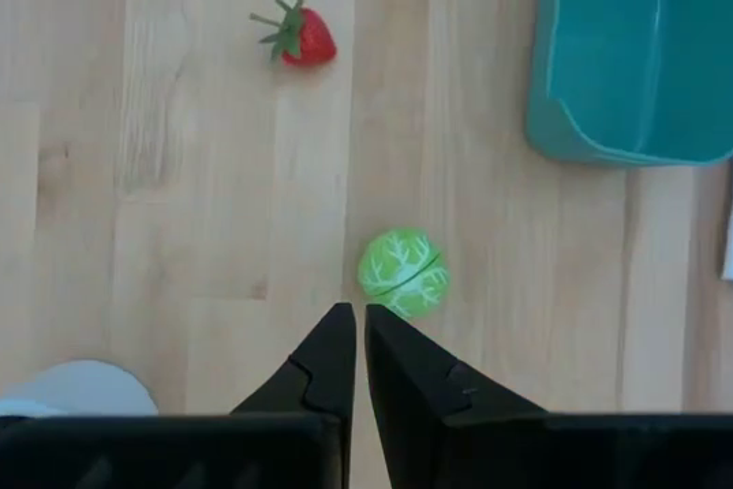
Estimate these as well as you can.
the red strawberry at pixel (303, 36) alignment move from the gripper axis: left: 2.2 cm, up: 8.4 cm
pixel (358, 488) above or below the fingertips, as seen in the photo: below
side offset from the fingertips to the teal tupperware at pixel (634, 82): right: 19.3 cm
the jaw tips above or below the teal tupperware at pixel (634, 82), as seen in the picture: below
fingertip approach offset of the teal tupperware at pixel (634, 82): 21.1 cm
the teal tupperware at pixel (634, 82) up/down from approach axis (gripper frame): up: 6.1 cm
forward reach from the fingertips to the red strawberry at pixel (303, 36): 17.7 cm
